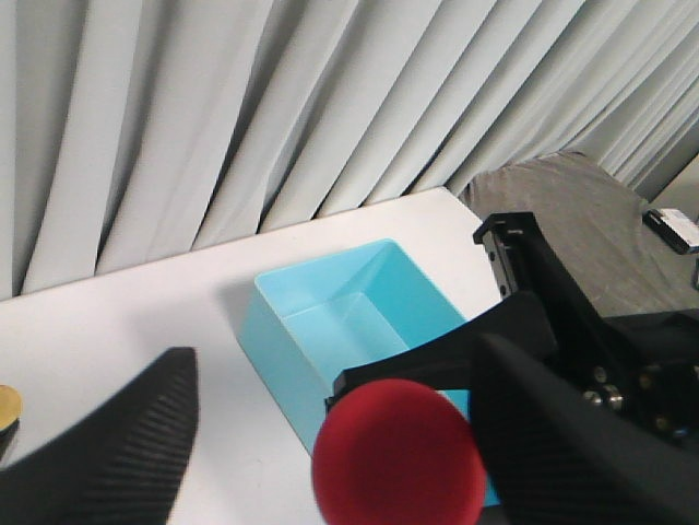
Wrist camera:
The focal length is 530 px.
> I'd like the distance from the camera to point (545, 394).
Roughly 8.9 centimetres from the viewpoint.
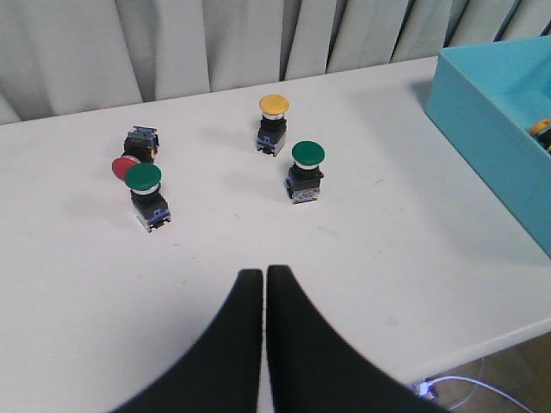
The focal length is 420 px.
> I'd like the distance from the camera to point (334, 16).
Roughly 64.9 centimetres from the viewpoint.
